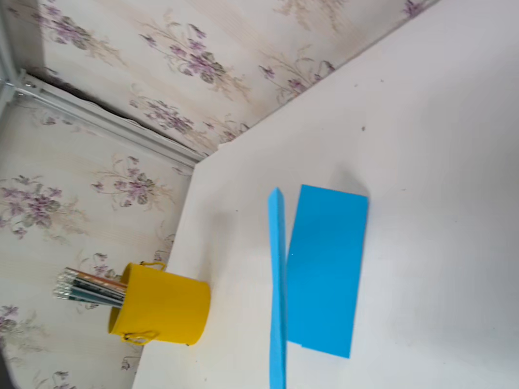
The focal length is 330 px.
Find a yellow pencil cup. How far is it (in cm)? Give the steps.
Pixel: (165, 309)
Opposite edges: (125, 296), (206, 319)
Size in the image = sqrt((206 - 125)^2 + (319 - 296)^2) = 84 px
Real size ≈ 11.3 cm
Distance = focal length * real size / size in the image = 330 * 11.3 / 84 = 44.4 cm
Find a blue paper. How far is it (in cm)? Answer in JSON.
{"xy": [329, 227], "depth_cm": 26.2}
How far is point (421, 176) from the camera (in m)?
0.233
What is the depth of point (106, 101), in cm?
70.3
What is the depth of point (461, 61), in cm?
23.3
